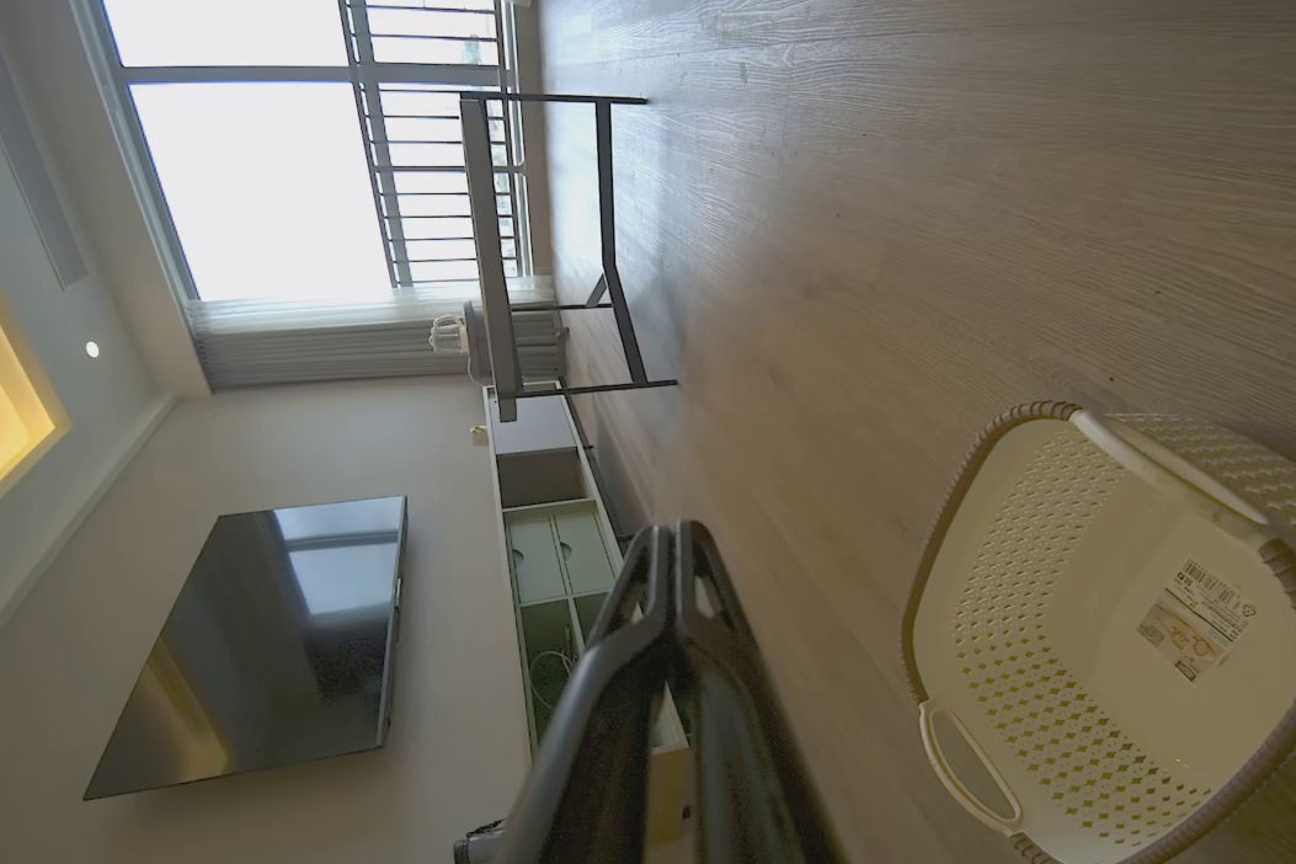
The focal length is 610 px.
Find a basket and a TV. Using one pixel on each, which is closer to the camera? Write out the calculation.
Basket: at (1164, 604), depth ≈ 43.6 cm
TV: at (261, 687), depth ≈ 172.0 cm
Compare the depths: 43.6 < 172.0
Closer to the camera: basket
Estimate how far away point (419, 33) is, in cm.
300.1
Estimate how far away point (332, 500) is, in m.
2.583
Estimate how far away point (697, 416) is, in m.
1.468
